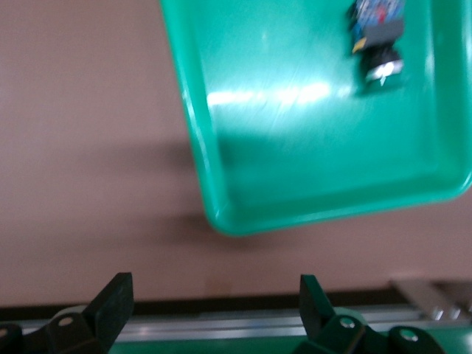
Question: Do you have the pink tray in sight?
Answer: nope

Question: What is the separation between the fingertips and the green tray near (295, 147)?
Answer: 16.3 cm

